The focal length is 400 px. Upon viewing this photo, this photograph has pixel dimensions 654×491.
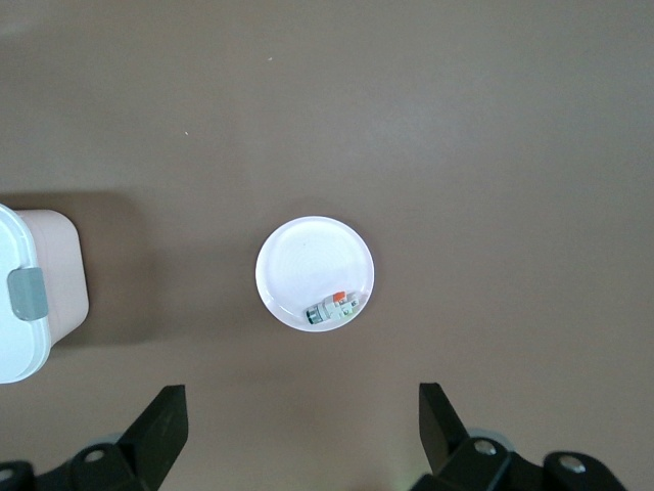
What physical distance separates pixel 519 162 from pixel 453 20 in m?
0.229

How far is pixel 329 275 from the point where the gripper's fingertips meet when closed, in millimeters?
467

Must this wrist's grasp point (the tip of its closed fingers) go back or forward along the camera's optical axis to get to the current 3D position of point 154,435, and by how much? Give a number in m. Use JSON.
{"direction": "back", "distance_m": 0.043}

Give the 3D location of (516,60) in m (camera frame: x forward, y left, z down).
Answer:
(0.575, -0.275, -0.273)

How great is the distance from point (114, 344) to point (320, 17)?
61.2 cm

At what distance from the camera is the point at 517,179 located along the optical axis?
603 mm

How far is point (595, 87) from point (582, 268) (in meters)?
0.274

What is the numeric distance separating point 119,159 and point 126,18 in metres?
0.203

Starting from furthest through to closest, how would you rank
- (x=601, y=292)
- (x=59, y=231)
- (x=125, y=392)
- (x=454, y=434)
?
1. (x=125, y=392)
2. (x=601, y=292)
3. (x=59, y=231)
4. (x=454, y=434)

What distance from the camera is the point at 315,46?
57.7 cm

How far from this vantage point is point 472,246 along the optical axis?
0.622 meters

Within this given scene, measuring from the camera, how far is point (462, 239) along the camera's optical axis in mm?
620

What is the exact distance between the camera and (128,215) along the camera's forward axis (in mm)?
624

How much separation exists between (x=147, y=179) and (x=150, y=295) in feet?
0.612

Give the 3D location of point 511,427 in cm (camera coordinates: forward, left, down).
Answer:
(67.2, -31.2, 30.8)

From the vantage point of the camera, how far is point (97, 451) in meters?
0.105

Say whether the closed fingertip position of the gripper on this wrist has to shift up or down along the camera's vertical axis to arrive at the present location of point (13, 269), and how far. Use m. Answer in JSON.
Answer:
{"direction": "up", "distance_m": 0.032}

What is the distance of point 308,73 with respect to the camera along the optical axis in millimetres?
583

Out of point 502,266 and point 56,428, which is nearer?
point 502,266

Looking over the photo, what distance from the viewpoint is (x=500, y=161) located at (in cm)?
59.9

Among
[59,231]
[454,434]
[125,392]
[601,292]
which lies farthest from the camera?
[125,392]

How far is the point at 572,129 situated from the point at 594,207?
0.125 meters

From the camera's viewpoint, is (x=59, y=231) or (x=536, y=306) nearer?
(x=59, y=231)

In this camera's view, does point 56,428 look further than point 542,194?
Yes

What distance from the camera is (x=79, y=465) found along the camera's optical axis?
3.93 inches

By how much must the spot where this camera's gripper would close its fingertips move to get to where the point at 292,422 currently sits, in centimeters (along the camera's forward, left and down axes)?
(51.4, 5.2, 24.3)

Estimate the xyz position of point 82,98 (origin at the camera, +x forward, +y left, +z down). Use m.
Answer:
(0.595, 0.375, -0.225)
